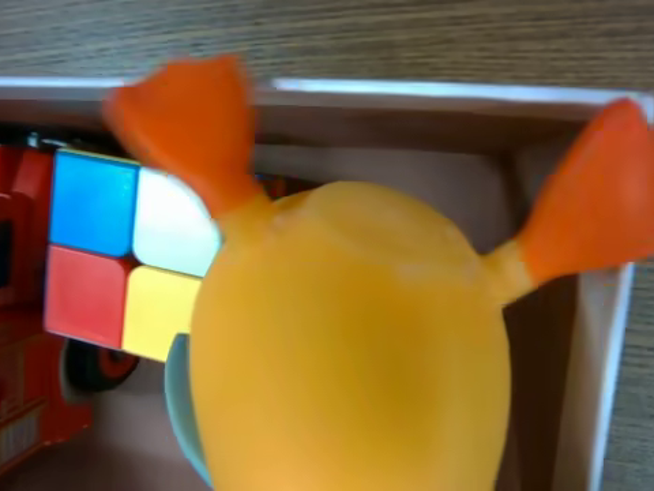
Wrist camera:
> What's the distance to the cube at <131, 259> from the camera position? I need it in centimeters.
11.7
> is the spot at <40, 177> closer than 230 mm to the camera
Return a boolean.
true
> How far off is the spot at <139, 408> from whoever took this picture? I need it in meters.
0.180
